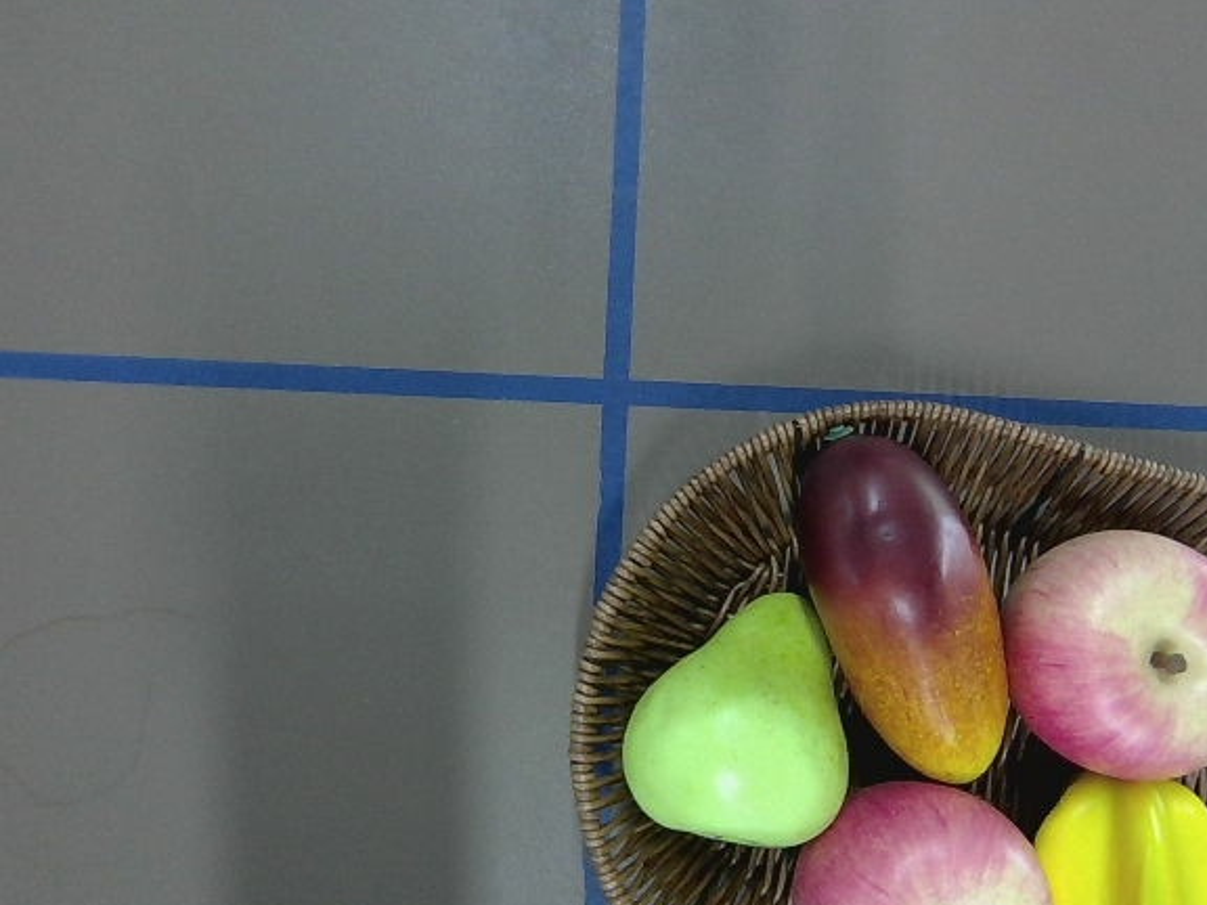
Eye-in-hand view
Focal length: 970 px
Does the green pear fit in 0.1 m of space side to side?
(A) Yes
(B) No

(A)

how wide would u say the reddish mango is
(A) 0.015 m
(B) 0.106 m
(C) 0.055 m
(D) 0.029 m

(C)

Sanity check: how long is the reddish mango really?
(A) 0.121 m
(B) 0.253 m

(A)

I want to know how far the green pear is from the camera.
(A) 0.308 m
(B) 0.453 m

(A)

